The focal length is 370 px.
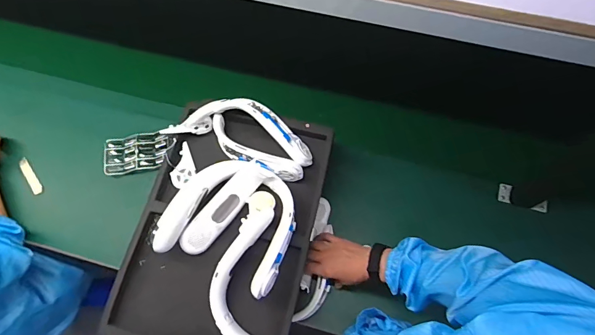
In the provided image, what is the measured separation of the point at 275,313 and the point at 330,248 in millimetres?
152

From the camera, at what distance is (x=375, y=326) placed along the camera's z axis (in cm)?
62.0

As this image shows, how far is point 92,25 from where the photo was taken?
1172mm

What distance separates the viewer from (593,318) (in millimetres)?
292

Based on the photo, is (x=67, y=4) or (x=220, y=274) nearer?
(x=220, y=274)

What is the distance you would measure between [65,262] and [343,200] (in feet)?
2.550

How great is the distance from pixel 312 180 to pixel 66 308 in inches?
32.46

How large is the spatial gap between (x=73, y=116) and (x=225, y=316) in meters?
0.679

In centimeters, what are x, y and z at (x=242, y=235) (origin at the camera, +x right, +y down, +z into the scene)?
(-9.0, 11.3, 61.6)

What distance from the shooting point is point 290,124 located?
70.2 cm

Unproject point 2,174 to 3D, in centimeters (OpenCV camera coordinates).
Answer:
(-67.7, 1.8, 89.8)

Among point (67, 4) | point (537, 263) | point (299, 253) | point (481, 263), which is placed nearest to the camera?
point (537, 263)

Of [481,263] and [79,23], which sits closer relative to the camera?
[481,263]

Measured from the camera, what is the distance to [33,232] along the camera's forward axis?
33.81 inches

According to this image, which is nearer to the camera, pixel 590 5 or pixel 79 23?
pixel 590 5

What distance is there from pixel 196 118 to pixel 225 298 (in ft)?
1.098

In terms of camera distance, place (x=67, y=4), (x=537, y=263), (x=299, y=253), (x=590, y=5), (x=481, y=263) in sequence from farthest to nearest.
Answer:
(x=67, y=4)
(x=590, y=5)
(x=299, y=253)
(x=481, y=263)
(x=537, y=263)

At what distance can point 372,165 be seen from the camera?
1.025 meters

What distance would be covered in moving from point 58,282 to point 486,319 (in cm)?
105.0

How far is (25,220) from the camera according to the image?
2.821ft

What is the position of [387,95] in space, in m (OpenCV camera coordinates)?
(0.229, -0.183, 0.933)

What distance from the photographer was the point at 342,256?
0.668 meters

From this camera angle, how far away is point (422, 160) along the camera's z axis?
896 mm
